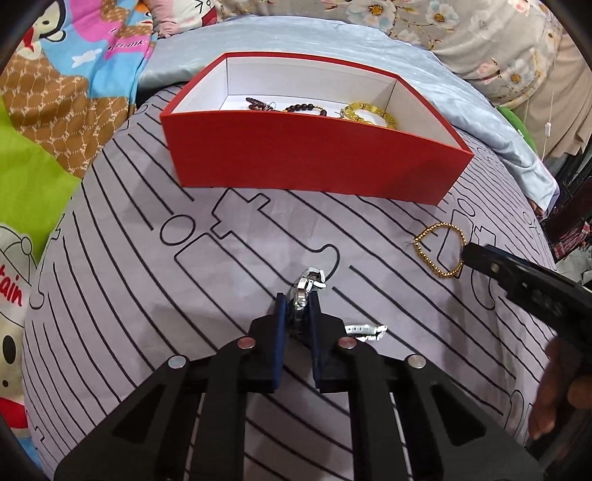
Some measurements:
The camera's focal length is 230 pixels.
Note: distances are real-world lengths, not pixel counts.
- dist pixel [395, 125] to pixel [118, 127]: 15.3 inches
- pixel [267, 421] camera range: 3.6 inches
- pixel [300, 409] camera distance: 3.8 inches
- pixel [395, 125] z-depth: 9.7 inches
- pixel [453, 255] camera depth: 6.2 inches
